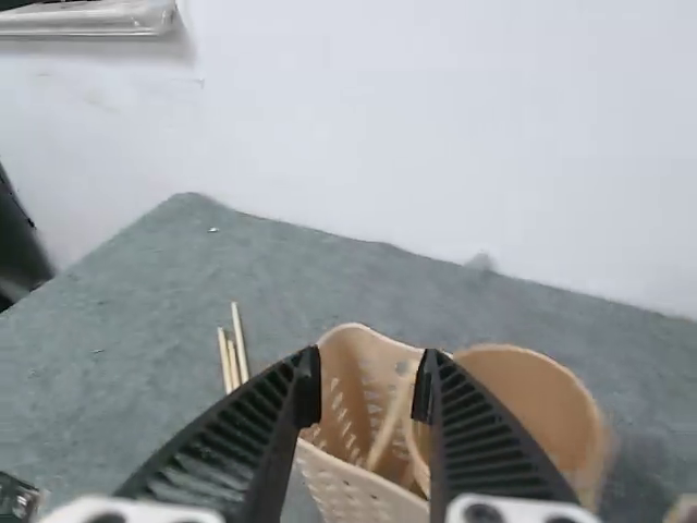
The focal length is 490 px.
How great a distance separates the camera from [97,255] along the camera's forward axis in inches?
24.98

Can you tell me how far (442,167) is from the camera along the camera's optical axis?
1.615ft

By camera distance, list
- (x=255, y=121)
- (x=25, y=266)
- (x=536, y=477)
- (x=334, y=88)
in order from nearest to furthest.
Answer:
(x=536, y=477), (x=334, y=88), (x=255, y=121), (x=25, y=266)

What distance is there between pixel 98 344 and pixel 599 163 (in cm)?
51.1

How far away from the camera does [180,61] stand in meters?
0.57

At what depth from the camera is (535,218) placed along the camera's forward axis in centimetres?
47.9

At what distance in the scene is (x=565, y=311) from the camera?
1.502ft

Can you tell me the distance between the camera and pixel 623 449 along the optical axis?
349mm

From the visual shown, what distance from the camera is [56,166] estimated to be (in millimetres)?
864

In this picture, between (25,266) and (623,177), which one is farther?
(25,266)

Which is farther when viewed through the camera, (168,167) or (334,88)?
(168,167)

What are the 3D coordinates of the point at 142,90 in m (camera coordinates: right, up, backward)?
(-0.280, 0.221, -0.637)

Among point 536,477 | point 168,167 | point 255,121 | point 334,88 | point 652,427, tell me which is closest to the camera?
point 536,477

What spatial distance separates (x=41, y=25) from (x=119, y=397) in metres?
0.51

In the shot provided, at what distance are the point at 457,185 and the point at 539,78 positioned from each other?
0.13m

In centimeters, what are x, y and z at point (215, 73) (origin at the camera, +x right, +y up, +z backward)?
(-16.4, 21.4, -56.1)

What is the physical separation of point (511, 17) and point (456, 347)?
0.901 feet

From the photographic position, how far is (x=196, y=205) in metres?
0.69

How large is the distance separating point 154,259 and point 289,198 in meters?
0.18

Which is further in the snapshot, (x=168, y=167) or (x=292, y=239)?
(x=168, y=167)

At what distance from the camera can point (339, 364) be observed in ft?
0.94

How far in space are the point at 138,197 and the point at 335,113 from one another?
0.44m

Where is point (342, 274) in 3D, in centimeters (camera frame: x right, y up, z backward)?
(-1.8, -1.4, -54.4)
